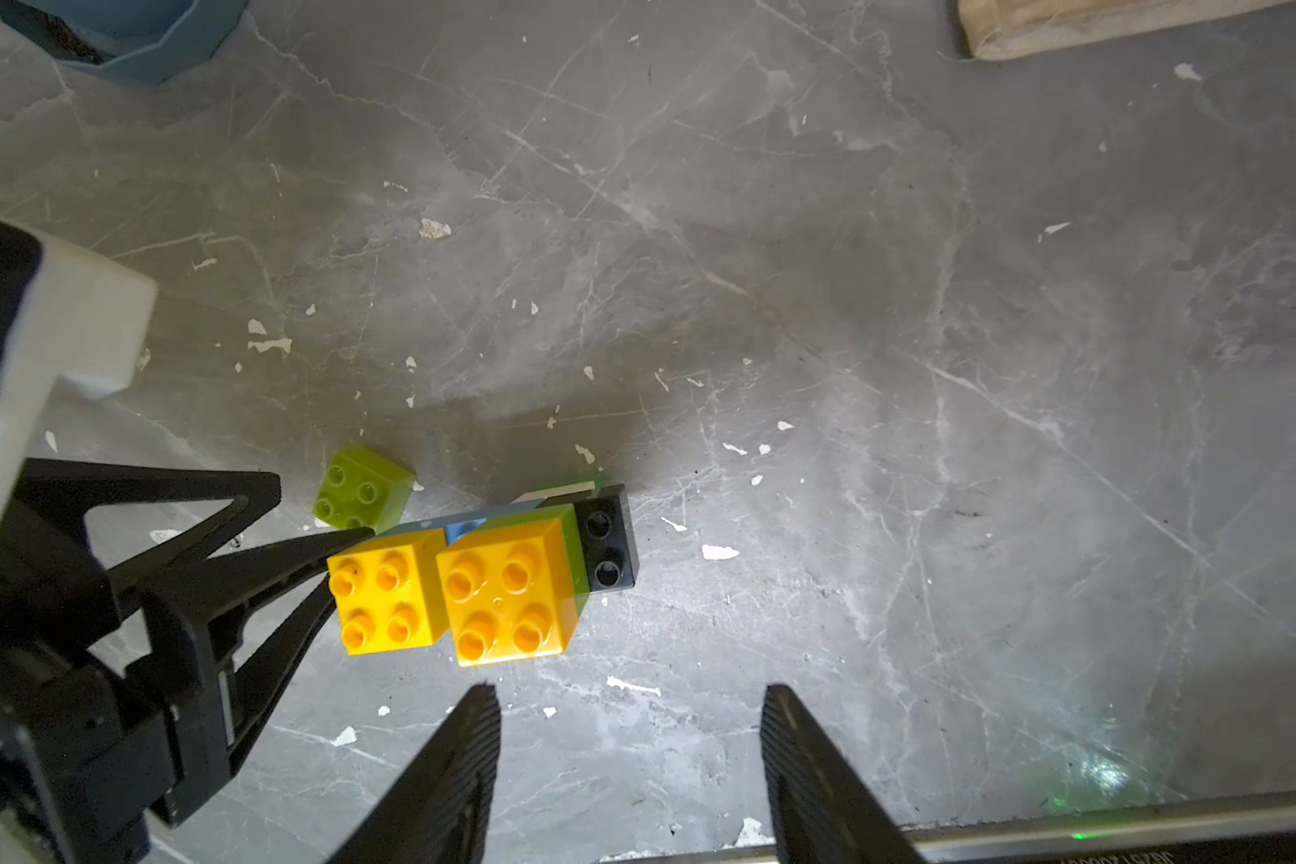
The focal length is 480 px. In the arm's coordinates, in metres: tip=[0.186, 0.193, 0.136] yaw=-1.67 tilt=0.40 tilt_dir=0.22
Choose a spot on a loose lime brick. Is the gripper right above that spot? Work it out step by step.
Loose lime brick: at (361, 491)
Going straight down, the gripper lands at: (662, 522)
Gap right in the image ≈ -0.134 m
Gap up in the image ≈ 0.015 m
Image right, in the arm's axes = (cos(yaw), sin(yaw)) = (cos(-1.67), sin(-1.67)) = (-0.099, -0.995)
Image up, in the arm's axes = (-sin(yaw), cos(yaw)) = (0.995, -0.099)
Move = gap right · image right + gap up · image up = -0.134 · (-0.099, -0.995) + 0.015 · (0.995, -0.099) = (0.028, 0.132) m
New position = tip + move = (0.186, 0.193) + (0.028, 0.132) = (0.214, 0.325) m
Length of the move = √(0.028² + 0.132²) = 0.135 m
Lined up (within 0.02 m)? 0.135 ≥ 0.02, so no
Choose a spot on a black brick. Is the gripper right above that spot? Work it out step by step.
Black brick: at (610, 545)
Going straight down, the gripper lands at: (662, 522)
Gap right in the image ≈ -0.017 m
Gap up in the image ≈ 0.004 m
Image right, in the arm's axes = (cos(yaw), sin(yaw)) = (cos(-1.67), sin(-1.67)) = (-0.099, -0.995)
Image up, in the arm's axes = (-sin(yaw), cos(yaw)) = (0.995, -0.099)
Move = gap right · image right + gap up · image up = -0.017 · (-0.099, -0.995) + 0.004 · (0.995, -0.099) = (0.006, 0.017) m
New position = tip + move = (0.186, 0.193) + (0.006, 0.017) = (0.192, 0.210) m
Length of the move = √(0.006² + 0.017²) = 0.018 m
Lined up (within 0.02 m)? 0.018 < 0.02, so yes
